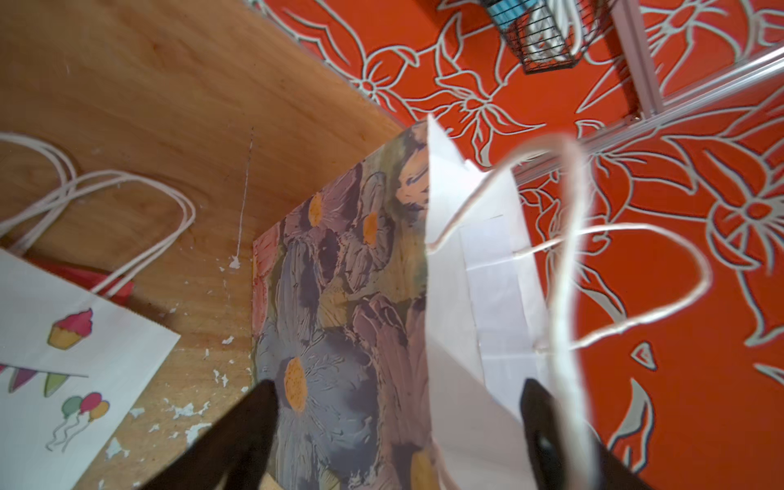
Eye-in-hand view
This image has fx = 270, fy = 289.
The forward offset of the party bag at (396, 332) from the gripper's fingertips along the approach axis is 4.2 centimetres.
